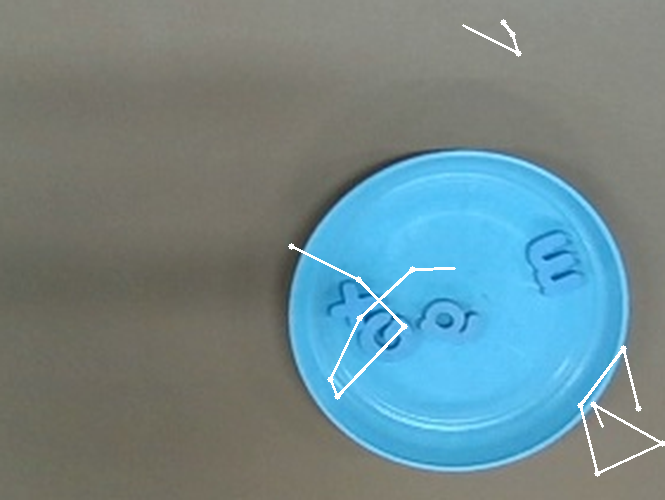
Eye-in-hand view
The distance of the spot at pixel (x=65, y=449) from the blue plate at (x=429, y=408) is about 23 cm.
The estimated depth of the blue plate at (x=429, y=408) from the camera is 56 cm.
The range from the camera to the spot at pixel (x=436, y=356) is 55 cm.
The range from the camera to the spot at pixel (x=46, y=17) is 51 cm.
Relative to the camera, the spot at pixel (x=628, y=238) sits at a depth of 54 cm.
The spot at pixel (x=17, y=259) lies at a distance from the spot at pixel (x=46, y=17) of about 14 cm.
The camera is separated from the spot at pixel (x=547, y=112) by 52 cm.
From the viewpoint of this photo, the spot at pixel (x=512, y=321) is 55 cm away.
